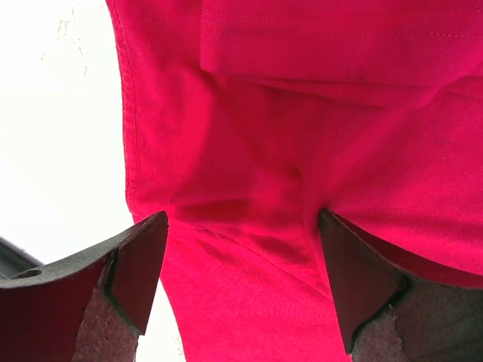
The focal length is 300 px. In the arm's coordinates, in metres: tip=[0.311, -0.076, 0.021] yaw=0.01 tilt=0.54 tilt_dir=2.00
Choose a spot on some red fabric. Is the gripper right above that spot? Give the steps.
Red fabric: at (274, 111)
Going straight down, the gripper lands at: (246, 212)
Offset right in the image ≈ 0.014 m
Offset up in the image ≈ 0.053 m
Image right, in the arm's axes = (cos(yaw), sin(yaw)) = (cos(0.01), sin(0.01)) = (1.000, 0.010)
Image up, in the arm's axes = (-sin(yaw), cos(yaw)) = (-0.010, 1.000)
Move = offset right · image right + offset up · image up = 0.014 · (1.000, 0.010) + 0.053 · (-0.010, 1.000) = (0.013, 0.053) m
New position = tip + move = (0.311, -0.076) + (0.013, 0.053) = (0.324, -0.023) m
Length of the move = √(0.013² + 0.053²) = 0.055 m
Lined up (within 0.02 m)? 0.055 ≥ 0.02, so no
